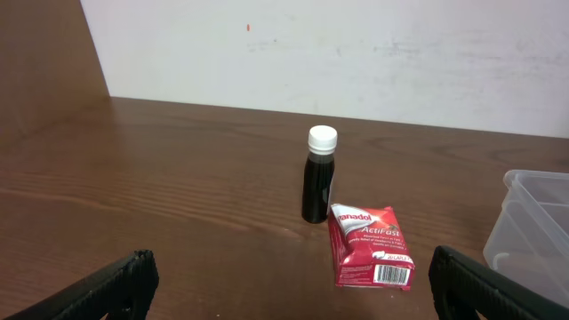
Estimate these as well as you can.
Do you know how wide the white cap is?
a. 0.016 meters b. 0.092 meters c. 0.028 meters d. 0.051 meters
c. 0.028 meters
